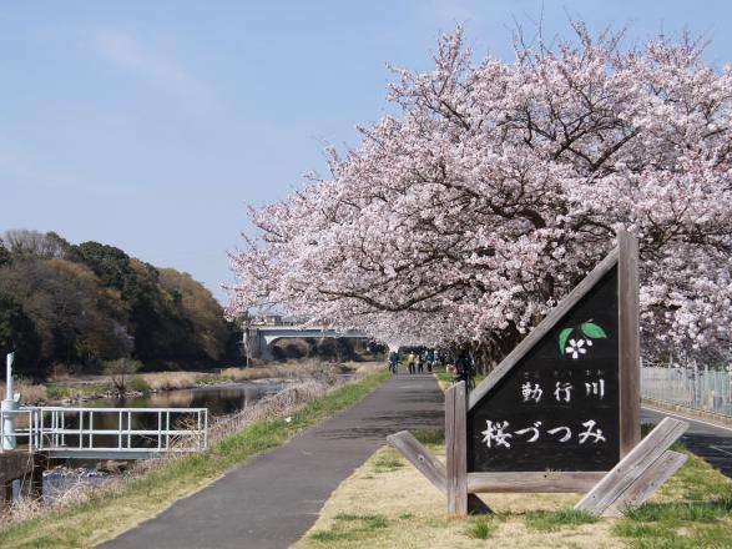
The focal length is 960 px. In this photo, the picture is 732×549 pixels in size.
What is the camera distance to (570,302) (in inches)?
391

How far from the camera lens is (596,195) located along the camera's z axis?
1559 cm

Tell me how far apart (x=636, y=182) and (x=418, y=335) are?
24495mm

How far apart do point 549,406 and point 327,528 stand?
2577 mm

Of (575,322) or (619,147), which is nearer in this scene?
(575,322)

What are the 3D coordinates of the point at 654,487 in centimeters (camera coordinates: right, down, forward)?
(292, 216, 972)

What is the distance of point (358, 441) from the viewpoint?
18.7 m

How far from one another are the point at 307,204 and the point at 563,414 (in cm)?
1263

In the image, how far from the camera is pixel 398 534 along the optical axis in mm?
9132

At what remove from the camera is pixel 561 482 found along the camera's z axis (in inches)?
385

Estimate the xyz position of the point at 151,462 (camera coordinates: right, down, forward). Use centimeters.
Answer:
(-456, 399, 2042)

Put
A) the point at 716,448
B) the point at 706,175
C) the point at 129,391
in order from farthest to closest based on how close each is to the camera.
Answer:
the point at 129,391
the point at 716,448
the point at 706,175

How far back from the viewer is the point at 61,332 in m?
76.4

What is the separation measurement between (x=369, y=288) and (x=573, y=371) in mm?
8361

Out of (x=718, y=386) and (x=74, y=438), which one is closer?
(x=718, y=386)

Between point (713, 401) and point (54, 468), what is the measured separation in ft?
60.7

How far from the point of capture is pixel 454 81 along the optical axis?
18.3m

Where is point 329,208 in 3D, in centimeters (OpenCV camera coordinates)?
(-76, -138, 2019)

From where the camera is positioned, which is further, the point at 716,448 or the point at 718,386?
the point at 718,386

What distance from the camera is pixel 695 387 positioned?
30.3m

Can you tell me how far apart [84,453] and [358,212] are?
32.7 ft

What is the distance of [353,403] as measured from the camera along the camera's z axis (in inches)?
1259

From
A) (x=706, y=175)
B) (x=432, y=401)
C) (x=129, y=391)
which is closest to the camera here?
(x=706, y=175)
